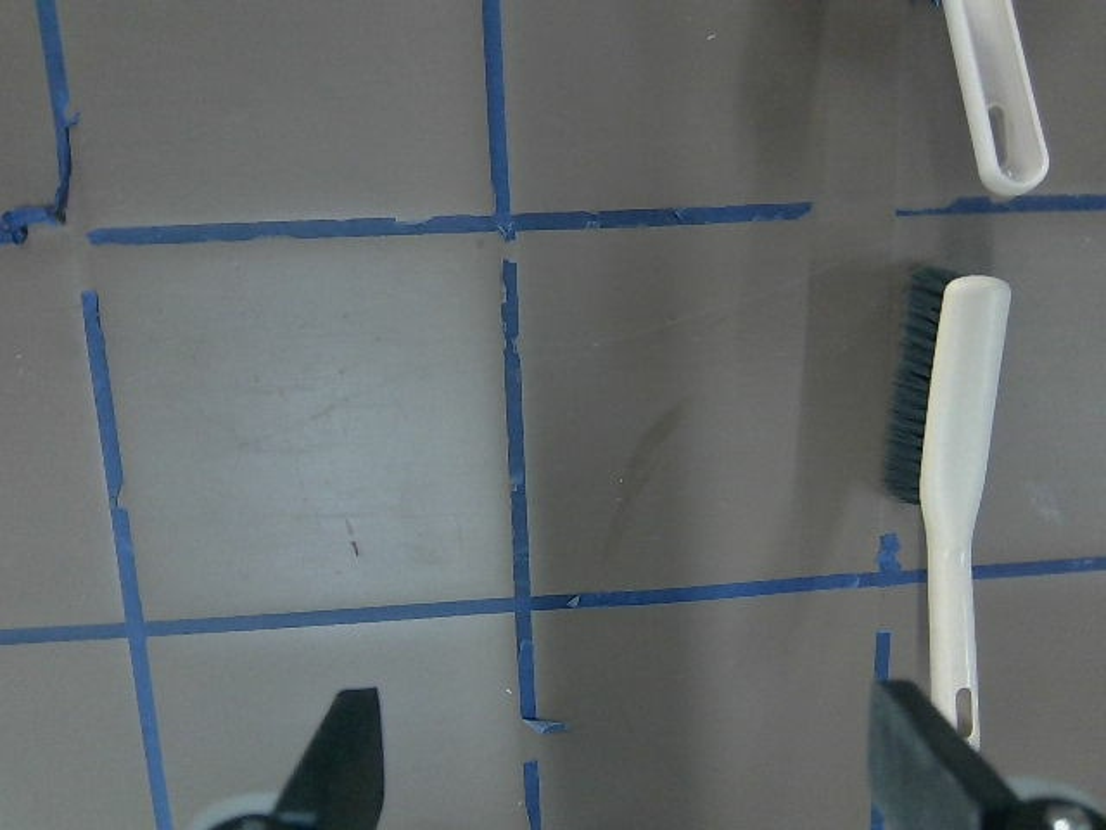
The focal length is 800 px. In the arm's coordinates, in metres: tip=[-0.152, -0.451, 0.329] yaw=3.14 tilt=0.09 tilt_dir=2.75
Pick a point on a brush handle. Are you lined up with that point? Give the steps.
Brush handle: at (977, 301)
Spot straight below the gripper: (536, 432)
Gap right in the image ≈ 0.244 m
Gap up in the image ≈ 0.074 m
Image right, in the arm's axes = (cos(yaw), sin(yaw)) = (cos(3.14), sin(3.14)) = (-1.000, 0.002)
Image up, in the arm's axes = (-sin(yaw), cos(yaw)) = (-0.002, -1.000)
Move = gap right × image right + gap up × image up = 0.244 × (-1.000, 0.002) + 0.074 × (-0.002, -1.000) = (-0.244, -0.074) m
New position = tip + move = (-0.152, -0.451) + (-0.244, -0.074) = (-0.396, -0.525) m
Distance to move = √((-0.244)² + (-0.074)²) = 0.255 m
Lined up (within 0.02 m)? 0.255 ≥ 0.02, so no
